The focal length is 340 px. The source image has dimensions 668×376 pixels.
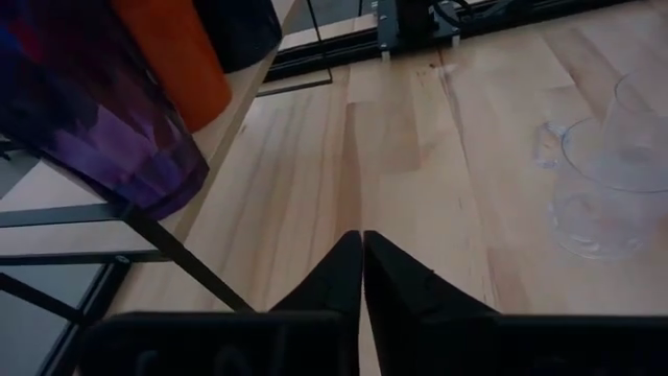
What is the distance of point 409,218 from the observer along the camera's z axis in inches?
13.08

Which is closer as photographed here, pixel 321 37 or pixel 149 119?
pixel 149 119

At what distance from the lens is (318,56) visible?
58.3cm

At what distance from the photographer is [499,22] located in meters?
0.51

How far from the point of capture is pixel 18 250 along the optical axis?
22.0 cm

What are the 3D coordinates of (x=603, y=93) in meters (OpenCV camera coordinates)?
(0.298, -0.109, 0.372)

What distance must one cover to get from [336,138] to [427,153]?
0.408 feet

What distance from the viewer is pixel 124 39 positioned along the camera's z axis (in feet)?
0.55

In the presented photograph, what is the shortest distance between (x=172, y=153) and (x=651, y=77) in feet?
1.59

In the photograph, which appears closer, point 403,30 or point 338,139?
point 338,139

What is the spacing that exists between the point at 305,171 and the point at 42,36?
0.30 metres

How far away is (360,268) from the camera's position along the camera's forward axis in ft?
0.26

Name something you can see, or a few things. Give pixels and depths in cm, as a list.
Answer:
- tumbler [94,124]: 16.2 cm

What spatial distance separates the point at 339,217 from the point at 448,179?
0.12m

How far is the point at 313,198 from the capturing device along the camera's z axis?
15.19 inches

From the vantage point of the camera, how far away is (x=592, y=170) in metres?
0.31

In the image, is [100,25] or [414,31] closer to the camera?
[100,25]

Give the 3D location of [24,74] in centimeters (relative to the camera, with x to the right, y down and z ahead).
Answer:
(-13.1, -4.9, 14.1)
